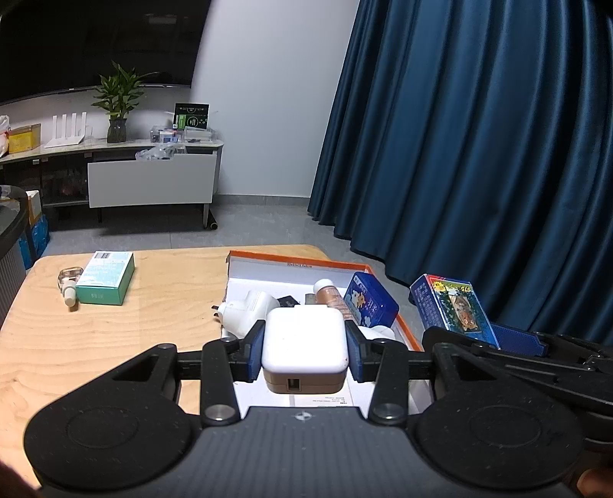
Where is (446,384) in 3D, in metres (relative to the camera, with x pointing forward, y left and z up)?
(0.071, -0.041, -0.035)

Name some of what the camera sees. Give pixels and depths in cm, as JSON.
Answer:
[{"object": "small copper bottle", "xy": [333, 297], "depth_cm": 40.9}, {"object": "orange-rimmed white box", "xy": [302, 263], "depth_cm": 45.3}, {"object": "teal carton", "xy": [105, 282], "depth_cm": 32.3}, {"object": "white square charger", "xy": [305, 345], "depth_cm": 12.5}, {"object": "wooden table", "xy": [115, 336], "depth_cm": 29.1}, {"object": "white plug adapter", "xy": [244, 312], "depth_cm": 31.9}]

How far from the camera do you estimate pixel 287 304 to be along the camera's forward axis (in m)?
0.387

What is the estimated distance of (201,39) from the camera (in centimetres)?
117.2

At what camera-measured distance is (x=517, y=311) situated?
77.8 centimetres

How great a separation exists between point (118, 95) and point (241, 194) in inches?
41.19

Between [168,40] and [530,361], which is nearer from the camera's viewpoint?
[530,361]

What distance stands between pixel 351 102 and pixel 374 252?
89.4cm

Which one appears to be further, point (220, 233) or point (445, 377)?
point (220, 233)

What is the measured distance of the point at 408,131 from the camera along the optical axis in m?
1.236

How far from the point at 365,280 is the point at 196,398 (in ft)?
0.927

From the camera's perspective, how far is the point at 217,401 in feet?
0.210

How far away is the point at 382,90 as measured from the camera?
1.317 m

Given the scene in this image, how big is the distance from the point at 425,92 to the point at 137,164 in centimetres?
135.2

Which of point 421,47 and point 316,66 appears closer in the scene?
point 421,47

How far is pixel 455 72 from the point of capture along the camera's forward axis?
92.2 cm

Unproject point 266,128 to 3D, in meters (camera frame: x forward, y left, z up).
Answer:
(1.653, 0.249, 0.841)

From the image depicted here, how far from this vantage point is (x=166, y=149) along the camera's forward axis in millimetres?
1100
